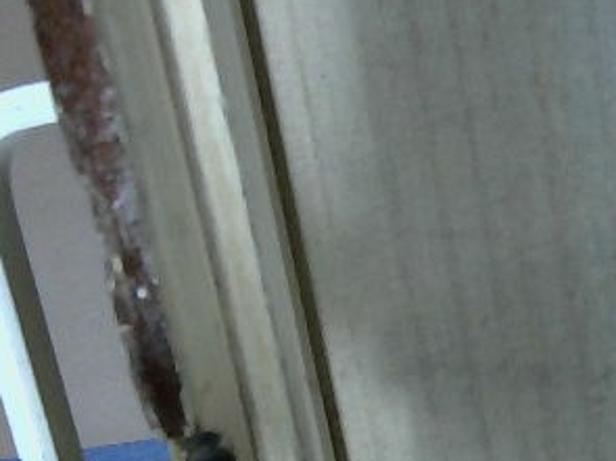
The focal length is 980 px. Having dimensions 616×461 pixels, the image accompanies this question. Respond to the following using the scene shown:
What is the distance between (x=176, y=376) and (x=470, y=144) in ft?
0.301

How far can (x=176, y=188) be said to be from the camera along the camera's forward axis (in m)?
0.167

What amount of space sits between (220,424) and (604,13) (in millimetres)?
118

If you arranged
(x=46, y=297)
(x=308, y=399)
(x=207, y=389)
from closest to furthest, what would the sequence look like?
(x=207, y=389) → (x=308, y=399) → (x=46, y=297)

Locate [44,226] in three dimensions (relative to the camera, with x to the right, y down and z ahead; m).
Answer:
(-0.089, -0.001, 0.353)

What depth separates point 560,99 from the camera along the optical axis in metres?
0.210

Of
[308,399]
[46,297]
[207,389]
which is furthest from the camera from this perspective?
[46,297]

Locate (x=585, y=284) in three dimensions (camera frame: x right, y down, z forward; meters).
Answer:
(0.063, 0.012, 0.217)

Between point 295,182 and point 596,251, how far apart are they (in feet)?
0.227

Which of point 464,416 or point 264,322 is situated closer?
point 264,322

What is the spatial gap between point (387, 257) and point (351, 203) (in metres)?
0.015

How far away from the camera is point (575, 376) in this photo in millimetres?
221

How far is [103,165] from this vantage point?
148 mm

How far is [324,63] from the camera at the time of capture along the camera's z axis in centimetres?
21.3

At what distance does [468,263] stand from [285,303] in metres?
0.045

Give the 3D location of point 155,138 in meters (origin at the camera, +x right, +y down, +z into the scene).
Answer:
(-0.024, -0.014, 0.161)

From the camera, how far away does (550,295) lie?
0.218 m

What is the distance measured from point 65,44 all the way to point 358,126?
0.083 m

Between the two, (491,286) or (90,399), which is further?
(90,399)

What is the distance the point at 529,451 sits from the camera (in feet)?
0.742

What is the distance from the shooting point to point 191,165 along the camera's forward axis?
0.578 ft

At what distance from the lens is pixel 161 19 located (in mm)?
172

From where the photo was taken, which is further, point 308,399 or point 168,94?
point 308,399
